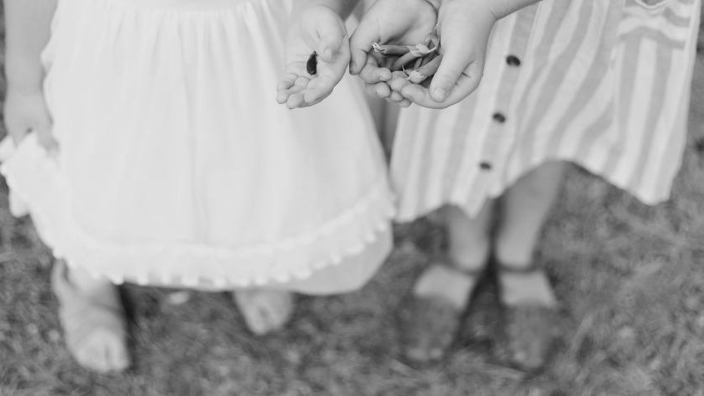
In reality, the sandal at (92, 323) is 0.07 meters wide.
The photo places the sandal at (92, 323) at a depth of 1.20 meters.
